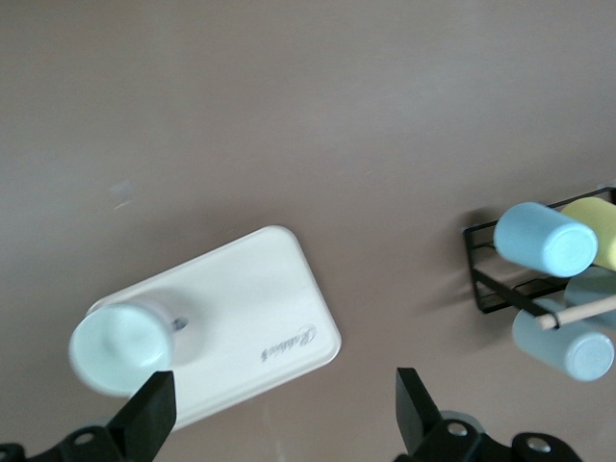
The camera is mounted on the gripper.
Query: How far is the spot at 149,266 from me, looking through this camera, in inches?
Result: 19.8
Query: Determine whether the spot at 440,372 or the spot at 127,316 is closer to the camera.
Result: spot at 127,316
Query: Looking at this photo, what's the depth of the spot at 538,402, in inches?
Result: 23.5
